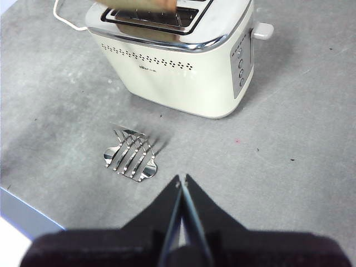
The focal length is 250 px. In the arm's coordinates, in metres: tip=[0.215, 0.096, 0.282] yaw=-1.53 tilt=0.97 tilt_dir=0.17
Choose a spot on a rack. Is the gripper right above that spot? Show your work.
Rack: at (131, 153)
Spot straight below the gripper: (218, 262)
Gap right in the picture ~ -0.144 m
Gap up in the picture ~ 0.181 m
Picture right, in the arm's axes = (cos(yaw), sin(yaw)) = (cos(-1.53), sin(-1.53)) = (0.041, -0.999)
Picture up, in the arm's axes = (-sin(yaw), cos(yaw)) = (0.999, 0.041)
Move = gap right * picture right + gap up * picture up = -0.144 * (0.041, -0.999) + 0.181 * (0.999, 0.041) = (0.175, 0.151) m
Target = tip + move = (0.215, 0.096) + (0.175, 0.151) = (0.390, 0.247) m
Distance to move = sqrt(0.175**2 + 0.151**2) = 0.231 m
Lined up (within 0.02 m)? 0.231 >= 0.02, so no
